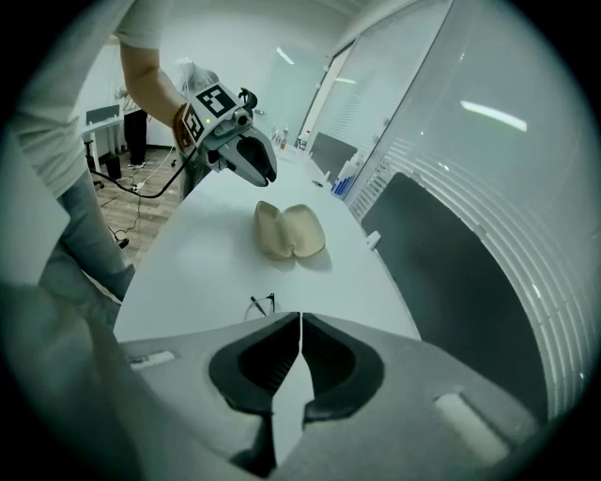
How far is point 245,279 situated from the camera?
23.3cm

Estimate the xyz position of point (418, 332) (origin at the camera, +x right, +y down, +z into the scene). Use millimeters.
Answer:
(296, 235, 263)

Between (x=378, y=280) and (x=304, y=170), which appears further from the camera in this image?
(x=304, y=170)

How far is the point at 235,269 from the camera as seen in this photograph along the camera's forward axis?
238 mm

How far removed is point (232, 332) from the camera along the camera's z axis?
0.069 metres

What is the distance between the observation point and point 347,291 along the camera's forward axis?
30.0 centimetres

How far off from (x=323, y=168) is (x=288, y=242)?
843mm

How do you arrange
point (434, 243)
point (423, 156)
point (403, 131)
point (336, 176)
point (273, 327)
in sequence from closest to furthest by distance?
1. point (273, 327)
2. point (434, 243)
3. point (423, 156)
4. point (403, 131)
5. point (336, 176)

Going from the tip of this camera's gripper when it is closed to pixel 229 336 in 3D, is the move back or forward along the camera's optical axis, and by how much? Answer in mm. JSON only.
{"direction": "back", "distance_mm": 43}

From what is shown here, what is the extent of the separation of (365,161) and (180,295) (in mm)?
788

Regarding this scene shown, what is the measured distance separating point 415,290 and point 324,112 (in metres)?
1.747

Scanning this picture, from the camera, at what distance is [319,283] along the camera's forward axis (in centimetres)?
28.9

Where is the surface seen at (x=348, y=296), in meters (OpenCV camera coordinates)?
(0.101, 0.123, 0.291)

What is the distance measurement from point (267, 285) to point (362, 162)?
0.676m

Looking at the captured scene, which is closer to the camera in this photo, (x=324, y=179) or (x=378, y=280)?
(x=378, y=280)

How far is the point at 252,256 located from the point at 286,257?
71 millimetres

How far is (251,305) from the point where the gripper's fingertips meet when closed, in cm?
13.5

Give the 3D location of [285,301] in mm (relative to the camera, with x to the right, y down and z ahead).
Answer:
(-31, 106, 234)

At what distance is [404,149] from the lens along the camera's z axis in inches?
16.01

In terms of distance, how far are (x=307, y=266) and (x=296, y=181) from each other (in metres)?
0.482

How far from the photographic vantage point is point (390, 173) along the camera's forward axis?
1.537 ft

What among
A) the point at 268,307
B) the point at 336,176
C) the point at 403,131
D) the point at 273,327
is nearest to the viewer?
the point at 273,327

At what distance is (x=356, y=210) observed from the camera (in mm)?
628

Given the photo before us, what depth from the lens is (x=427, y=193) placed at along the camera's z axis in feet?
0.993

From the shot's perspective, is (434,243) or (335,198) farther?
(335,198)

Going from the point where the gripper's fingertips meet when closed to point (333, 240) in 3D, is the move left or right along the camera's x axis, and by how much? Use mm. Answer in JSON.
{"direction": "right", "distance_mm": 101}

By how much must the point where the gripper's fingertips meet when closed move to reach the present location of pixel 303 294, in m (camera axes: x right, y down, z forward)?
(0.009, 0.049, 0.150)
